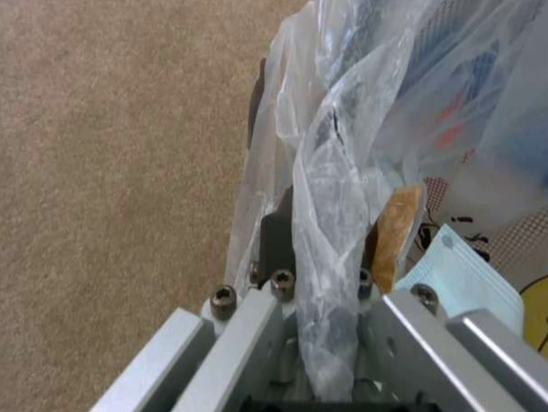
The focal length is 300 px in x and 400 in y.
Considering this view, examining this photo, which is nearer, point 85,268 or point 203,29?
point 85,268

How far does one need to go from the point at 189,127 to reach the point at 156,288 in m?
0.170

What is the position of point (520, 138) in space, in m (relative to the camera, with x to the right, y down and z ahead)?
(0.147, -0.030, 0.177)

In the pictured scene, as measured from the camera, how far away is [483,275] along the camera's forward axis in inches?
7.95

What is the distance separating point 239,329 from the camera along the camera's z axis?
0.078 metres

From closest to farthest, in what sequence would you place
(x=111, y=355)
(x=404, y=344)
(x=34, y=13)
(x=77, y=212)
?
(x=404, y=344) → (x=111, y=355) → (x=77, y=212) → (x=34, y=13)

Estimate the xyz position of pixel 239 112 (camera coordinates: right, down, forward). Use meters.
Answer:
(-0.050, -0.102, 0.435)

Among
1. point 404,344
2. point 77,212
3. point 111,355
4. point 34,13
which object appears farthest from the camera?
point 34,13

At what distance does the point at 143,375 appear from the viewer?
6.7 cm

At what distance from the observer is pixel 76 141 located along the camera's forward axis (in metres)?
0.356

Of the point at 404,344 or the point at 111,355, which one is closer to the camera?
the point at 404,344

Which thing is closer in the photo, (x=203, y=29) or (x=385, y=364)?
(x=385, y=364)

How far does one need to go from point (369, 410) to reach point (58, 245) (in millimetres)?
345

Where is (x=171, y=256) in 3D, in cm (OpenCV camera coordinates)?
(-11.4, 4.2, 33.1)

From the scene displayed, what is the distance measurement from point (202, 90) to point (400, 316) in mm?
408

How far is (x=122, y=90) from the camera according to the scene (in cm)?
40.0

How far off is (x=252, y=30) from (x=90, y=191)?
12.84 inches

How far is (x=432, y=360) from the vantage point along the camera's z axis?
68 millimetres

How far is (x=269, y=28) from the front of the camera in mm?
526

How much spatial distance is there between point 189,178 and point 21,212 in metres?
0.174

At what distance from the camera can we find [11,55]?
379mm

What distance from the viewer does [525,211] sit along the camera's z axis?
0.196m

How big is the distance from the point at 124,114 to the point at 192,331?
0.371m
